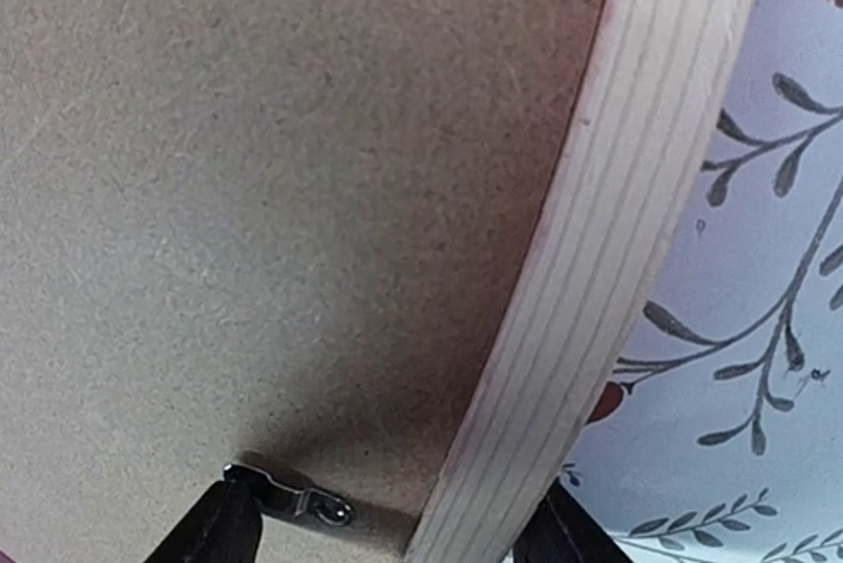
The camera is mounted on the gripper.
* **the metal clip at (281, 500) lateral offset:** 19 mm left
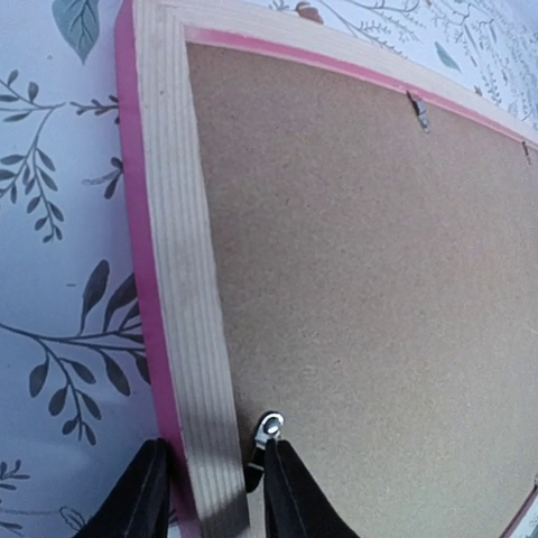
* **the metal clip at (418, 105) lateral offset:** 96 mm right
